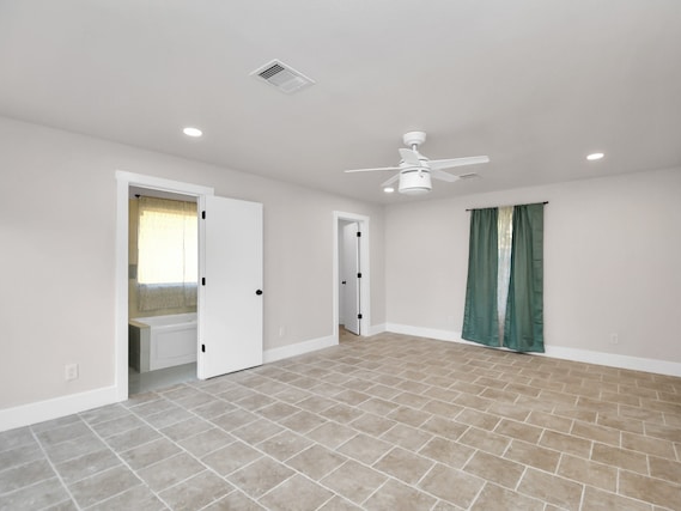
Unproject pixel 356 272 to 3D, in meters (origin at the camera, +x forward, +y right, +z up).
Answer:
(6.54, 0.30, -0.32)

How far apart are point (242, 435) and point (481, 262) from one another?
4.41m

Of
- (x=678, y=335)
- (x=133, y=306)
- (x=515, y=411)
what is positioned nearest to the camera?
(x=515, y=411)

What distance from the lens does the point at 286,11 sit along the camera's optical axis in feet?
5.28

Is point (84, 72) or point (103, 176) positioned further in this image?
point (103, 176)

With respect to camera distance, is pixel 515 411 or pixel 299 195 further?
pixel 299 195

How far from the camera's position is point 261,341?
14.8 feet

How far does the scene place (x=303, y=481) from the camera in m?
2.11

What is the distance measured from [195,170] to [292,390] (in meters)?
2.69

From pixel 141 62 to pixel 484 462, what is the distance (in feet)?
11.0

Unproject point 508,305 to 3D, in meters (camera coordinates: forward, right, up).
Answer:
(5.31, 2.59, -0.78)

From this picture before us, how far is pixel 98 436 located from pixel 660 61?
15.0ft

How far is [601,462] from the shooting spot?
233 centimetres

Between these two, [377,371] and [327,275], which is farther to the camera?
[327,275]

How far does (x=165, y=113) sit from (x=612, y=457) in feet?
13.6

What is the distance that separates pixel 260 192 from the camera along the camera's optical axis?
464 centimetres

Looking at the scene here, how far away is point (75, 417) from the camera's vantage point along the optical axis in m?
2.99

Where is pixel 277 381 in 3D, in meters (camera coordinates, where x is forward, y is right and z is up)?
(3.92, -0.72, -1.44)

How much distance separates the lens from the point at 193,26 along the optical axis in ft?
5.67

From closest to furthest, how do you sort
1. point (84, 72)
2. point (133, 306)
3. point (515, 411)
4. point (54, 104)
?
point (84, 72)
point (54, 104)
point (515, 411)
point (133, 306)

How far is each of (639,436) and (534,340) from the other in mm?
2450

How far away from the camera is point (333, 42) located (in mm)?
1836

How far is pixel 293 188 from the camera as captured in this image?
5089 millimetres
